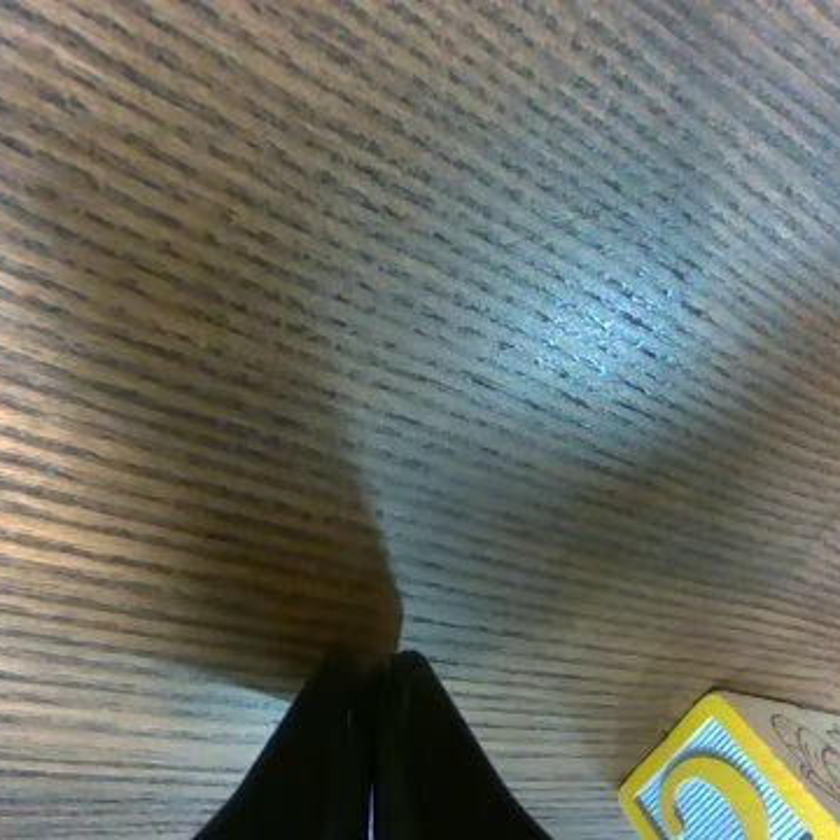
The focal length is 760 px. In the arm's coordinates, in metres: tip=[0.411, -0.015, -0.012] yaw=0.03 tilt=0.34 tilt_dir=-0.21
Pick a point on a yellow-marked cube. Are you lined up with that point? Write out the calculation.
Yellow-marked cube: pixel (745, 768)
Going straight down, the gripper lands at: (361, 666)
Error right in the picture ≈ 0.060 m
Error up in the picture ≈ -0.032 m
Picture right, in the arm's axes = (cos(yaw), sin(yaw)) = (cos(0.03), sin(0.03)) = (1.000, 0.030)
Picture up, in the arm's axes = (-sin(yaw), cos(yaw)) = (-0.030, 1.000)
Move = error right × picture right + error up × picture up = 0.060 × (1.000, 0.030) + (-0.032) × (-0.030, 1.000) = (0.061, -0.030) m
Goal = tip + move = (0.411, -0.015) + (0.061, -0.030) = (0.472, -0.045) m
Length of the move = √(0.061² + (-0.030)²) = 0.068 m
Lined up (within 0.02 m)? 0.068 ≥ 0.02, so no
